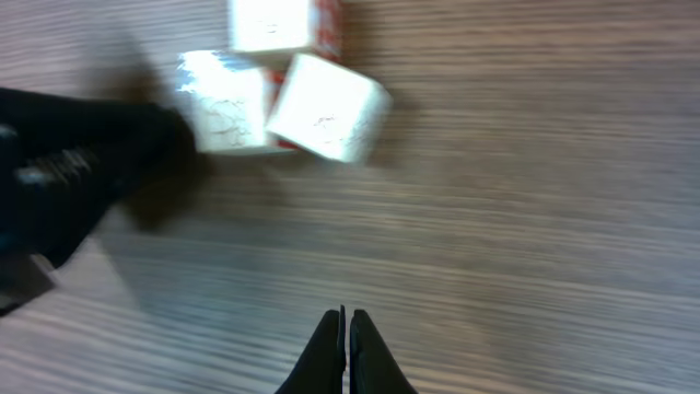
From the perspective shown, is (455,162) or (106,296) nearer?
(455,162)

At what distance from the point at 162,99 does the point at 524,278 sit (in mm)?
189

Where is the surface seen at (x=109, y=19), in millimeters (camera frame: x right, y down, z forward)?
(-124, -93, 184)

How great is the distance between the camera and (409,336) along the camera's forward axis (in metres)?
0.156

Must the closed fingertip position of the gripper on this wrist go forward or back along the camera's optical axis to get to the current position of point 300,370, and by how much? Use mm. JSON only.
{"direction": "back", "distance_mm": 33}

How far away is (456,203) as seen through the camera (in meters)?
0.146

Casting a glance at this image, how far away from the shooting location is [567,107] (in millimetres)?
132

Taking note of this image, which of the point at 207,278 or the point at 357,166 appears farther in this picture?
the point at 207,278

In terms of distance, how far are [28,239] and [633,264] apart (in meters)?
0.213

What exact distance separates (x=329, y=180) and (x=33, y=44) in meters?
0.192

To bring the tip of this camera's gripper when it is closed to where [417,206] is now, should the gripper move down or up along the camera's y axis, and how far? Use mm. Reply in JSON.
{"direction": "up", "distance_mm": 30}

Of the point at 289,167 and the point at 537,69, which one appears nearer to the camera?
the point at 537,69

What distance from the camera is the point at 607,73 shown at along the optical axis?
0.127 metres

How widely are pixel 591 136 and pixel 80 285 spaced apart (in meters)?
0.271

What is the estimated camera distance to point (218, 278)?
18.1 cm

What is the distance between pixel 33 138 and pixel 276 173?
9.4cm

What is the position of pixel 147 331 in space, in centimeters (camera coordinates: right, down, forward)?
(-11.2, 7.6, 19.7)

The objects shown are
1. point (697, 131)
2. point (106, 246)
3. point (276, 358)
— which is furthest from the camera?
point (106, 246)

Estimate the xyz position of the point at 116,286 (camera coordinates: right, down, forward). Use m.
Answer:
(-0.131, 0.051, 0.200)

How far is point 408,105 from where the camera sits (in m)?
0.147

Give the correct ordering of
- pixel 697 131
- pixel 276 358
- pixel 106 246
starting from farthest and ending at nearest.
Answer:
pixel 106 246 → pixel 276 358 → pixel 697 131

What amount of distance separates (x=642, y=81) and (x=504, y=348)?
113mm

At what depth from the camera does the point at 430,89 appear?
14.4 centimetres

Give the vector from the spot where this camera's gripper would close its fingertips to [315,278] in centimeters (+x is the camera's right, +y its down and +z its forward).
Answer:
(-1.4, 0.4, 7.1)

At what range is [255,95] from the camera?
133mm

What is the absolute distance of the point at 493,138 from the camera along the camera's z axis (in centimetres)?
13.9

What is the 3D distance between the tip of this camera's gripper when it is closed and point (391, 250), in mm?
64
